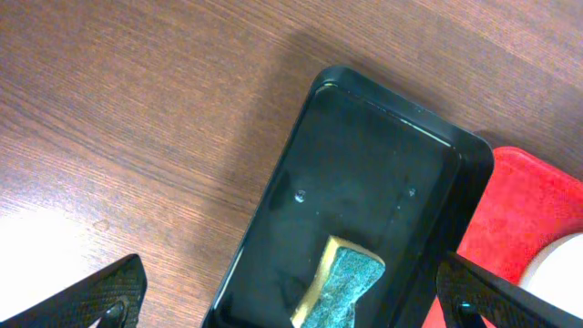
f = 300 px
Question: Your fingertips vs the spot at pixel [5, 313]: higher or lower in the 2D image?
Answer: Higher.

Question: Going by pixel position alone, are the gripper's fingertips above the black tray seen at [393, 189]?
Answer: No.

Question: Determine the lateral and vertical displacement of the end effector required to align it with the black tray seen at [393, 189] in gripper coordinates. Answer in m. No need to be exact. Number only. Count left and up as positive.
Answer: [-0.10, -0.08]

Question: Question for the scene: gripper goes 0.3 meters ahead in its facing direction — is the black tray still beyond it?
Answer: No.

